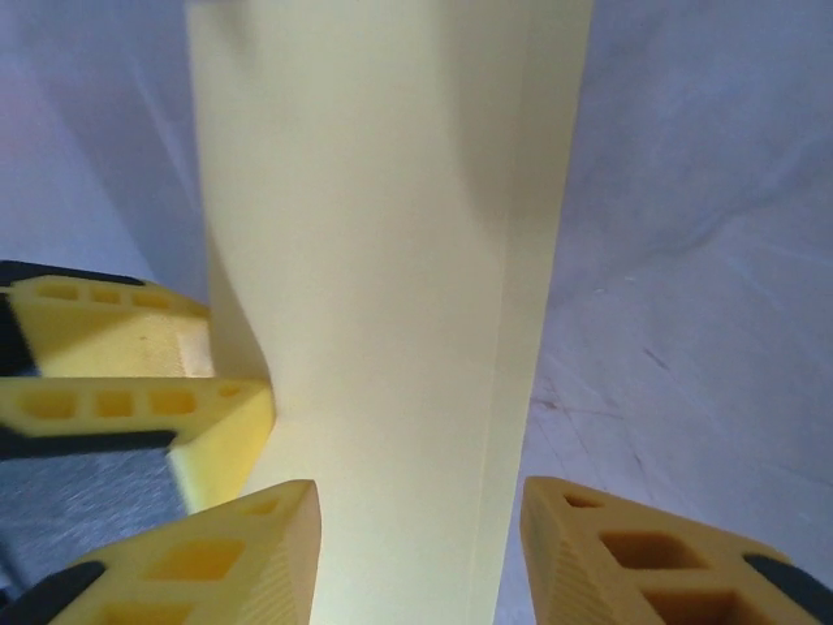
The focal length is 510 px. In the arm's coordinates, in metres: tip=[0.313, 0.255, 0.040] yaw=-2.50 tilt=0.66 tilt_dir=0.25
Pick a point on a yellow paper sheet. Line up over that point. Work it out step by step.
Yellow paper sheet: pixel (385, 139)
Where the gripper would land: (494, 443)
Error right in the picture ≈ -0.026 m
Error up in the picture ≈ 0.068 m
Picture right, in the arm's axes = (cos(yaw), sin(yaw)) = (cos(-2.50), sin(-2.50)) = (-0.801, -0.598)
Picture up, in the arm's axes = (-sin(yaw), cos(yaw)) = (0.598, -0.801)
Move = error right × picture right + error up × picture up = -0.026 × (-0.801, -0.598) + 0.068 × (0.598, -0.801) = (0.061, -0.039) m
New position = tip + move = (0.313, 0.255) + (0.061, -0.039) = (0.374, 0.216) m
Distance to move = √(0.061² + (-0.039)²) = 0.072 m
Already lined up (within 0.02 m)? 0.072 ≥ 0.02, so no
